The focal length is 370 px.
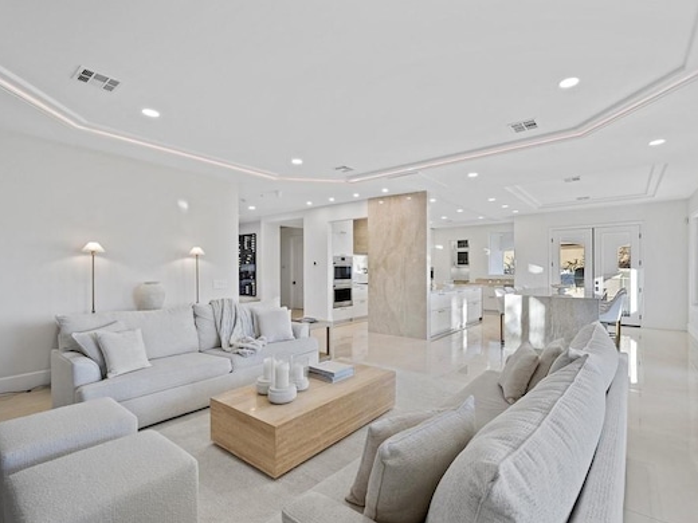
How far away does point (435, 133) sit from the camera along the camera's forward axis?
3.83m

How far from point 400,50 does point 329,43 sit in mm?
465

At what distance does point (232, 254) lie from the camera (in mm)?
6050

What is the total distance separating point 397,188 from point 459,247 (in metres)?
5.57

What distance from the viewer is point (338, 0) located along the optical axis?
1993 mm

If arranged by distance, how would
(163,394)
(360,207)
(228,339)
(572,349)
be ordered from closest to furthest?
(572,349), (163,394), (228,339), (360,207)

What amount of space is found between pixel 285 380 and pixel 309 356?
1.77m

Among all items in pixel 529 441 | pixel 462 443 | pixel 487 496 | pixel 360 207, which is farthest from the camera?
pixel 360 207

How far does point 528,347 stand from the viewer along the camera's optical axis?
8.26 ft

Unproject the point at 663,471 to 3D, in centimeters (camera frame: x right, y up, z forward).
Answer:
(203, -135, 218)

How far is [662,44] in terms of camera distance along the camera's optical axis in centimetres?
219

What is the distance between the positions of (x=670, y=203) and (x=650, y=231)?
2.13 feet

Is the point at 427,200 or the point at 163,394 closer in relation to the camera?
the point at 163,394

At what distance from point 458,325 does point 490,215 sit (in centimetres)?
325

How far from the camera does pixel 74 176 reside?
14.9 ft

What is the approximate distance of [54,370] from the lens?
335 cm

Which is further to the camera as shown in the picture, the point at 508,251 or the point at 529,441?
the point at 508,251

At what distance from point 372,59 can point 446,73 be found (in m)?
0.56

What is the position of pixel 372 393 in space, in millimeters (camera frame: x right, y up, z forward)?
(206, -1083, 2985)

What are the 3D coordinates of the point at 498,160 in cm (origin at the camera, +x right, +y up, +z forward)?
(192, 129, 452)

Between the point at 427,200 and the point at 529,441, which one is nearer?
the point at 529,441

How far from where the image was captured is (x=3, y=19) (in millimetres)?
2316

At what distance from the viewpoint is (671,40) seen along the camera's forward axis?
2141mm
